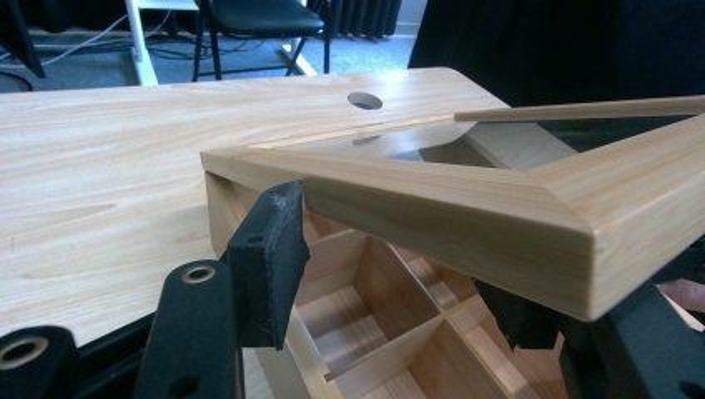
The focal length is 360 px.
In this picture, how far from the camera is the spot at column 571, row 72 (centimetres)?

Roughly 116.4 cm

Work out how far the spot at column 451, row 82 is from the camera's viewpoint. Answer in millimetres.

Roughly 612 mm

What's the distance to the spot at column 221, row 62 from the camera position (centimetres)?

Roughly 170.7 cm

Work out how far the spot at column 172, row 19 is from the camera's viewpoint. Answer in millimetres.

Roughly 1766 mm

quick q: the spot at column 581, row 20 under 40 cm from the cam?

No

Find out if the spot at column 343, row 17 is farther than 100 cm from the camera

Yes

